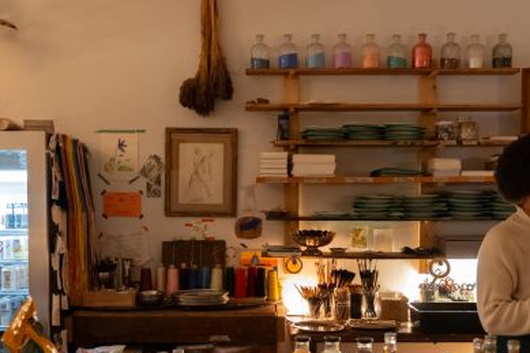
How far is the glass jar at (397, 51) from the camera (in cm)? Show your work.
Edge pixels: (397, 34), (396, 68)
True size ≈ 21.0 cm
Size in the image = √((397 - 396)² + (68 - 34)²) = 34 px
Focal length ≈ 680 px
Distance from the camera = focal length × true size / size in the image = 680 × 21.0 / 34 = 420.0 cm
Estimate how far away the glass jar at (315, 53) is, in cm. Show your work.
Edge pixels: (315, 34), (315, 68)
True size ≈ 21.1 cm
Size in the image = 68 - 34 = 34 px
Distance from the camera = focal length × true size / size in the image = 680 × 21.1 / 34 = 422.0 cm
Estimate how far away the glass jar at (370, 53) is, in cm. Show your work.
Edge pixels: (370, 33), (370, 68)
True size ≈ 21.2 cm
Size in the image = 68 - 33 = 35 px
Distance from the camera = focal length × true size / size in the image = 680 × 21.2 / 35 = 411.9 cm
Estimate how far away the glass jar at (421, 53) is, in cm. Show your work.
Edge pixels: (422, 33), (422, 68)
True size ≈ 21.6 cm
Size in the image = 68 - 33 = 35 px
Distance from the camera = focal length × true size / size in the image = 680 × 21.6 / 35 = 419.7 cm
